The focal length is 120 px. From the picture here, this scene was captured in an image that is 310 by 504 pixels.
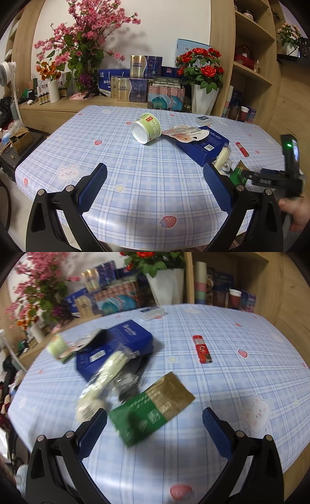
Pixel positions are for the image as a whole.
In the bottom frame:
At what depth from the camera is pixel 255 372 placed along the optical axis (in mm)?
170

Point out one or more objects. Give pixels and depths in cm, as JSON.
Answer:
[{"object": "flat green-and-gold foil packet", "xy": [152, 407], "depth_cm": 14.9}]

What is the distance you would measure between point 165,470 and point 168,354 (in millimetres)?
196

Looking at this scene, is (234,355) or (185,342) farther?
(185,342)

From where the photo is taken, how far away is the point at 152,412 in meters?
0.14

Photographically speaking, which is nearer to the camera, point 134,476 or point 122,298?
point 134,476

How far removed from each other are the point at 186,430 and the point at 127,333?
0.20 meters

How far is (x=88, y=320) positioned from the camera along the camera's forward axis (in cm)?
60.3

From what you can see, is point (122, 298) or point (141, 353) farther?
point (122, 298)

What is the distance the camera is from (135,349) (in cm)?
19.9

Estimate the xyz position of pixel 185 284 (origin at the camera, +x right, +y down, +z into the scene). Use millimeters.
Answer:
(136, -417, 414)

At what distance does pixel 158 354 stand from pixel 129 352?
0.08 metres

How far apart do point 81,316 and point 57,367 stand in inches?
23.93

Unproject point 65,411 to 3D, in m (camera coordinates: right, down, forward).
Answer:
(-0.168, 0.065, 0.171)

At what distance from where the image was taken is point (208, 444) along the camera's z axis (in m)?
0.12

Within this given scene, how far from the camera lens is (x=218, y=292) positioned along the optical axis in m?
0.41

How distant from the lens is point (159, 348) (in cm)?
24.5

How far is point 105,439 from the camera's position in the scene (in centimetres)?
13.6
